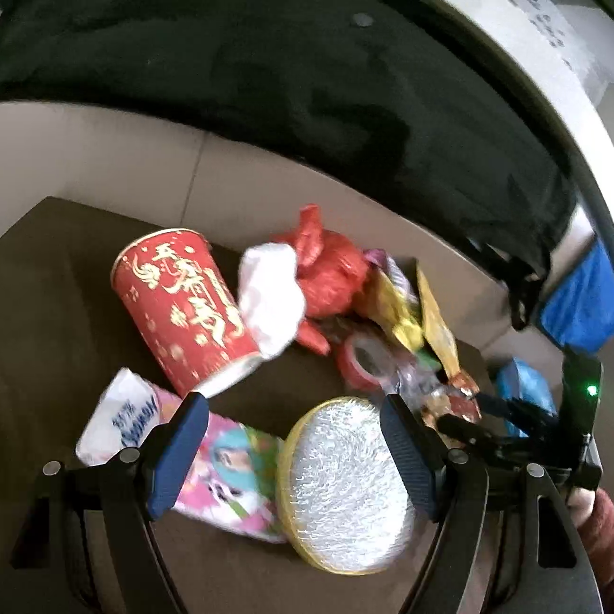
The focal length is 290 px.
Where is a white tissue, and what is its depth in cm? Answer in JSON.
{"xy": [272, 301], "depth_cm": 17.5}
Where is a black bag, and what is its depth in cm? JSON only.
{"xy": [343, 87], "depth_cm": 14.8}
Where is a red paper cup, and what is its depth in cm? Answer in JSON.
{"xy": [169, 284], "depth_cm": 13.4}
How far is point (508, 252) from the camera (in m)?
0.243
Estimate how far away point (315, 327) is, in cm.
23.6
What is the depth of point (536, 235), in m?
0.221
